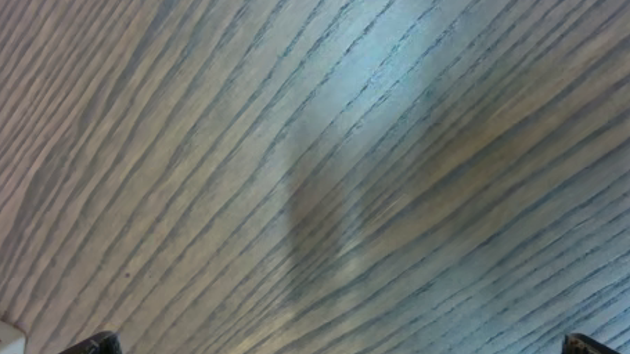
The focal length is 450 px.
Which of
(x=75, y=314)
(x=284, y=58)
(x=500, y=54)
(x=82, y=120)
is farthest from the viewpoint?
(x=75, y=314)

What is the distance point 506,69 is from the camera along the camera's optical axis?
0.495ft

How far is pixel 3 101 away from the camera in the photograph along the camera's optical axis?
0.698 feet

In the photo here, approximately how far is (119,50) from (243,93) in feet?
0.19

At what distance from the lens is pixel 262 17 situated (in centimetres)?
17.1

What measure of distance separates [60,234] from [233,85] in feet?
0.38

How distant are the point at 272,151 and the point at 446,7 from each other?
8.3 cm

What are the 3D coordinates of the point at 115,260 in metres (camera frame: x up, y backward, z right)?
(-0.039, -0.212, -0.092)

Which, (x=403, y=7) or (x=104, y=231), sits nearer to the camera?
(x=403, y=7)

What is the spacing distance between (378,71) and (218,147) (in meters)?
0.07

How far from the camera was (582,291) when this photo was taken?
0.16 meters

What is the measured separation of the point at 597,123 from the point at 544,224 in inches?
1.51

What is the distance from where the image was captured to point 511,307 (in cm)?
16.4

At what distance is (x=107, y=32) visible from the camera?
19.1 centimetres

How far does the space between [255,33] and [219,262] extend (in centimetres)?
9.6

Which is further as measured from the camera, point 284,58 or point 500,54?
point 284,58

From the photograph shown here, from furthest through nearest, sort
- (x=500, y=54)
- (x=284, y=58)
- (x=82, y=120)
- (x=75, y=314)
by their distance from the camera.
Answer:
1. (x=75, y=314)
2. (x=82, y=120)
3. (x=284, y=58)
4. (x=500, y=54)

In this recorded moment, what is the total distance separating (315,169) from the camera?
0.578ft

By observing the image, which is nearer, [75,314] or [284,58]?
[284,58]

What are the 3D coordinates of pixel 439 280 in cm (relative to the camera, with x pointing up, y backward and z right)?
(-4.0, -17.0, 4.8)

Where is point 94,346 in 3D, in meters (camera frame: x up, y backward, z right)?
(-0.032, -0.086, -0.042)

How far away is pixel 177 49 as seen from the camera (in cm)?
18.3

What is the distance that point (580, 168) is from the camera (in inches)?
5.88
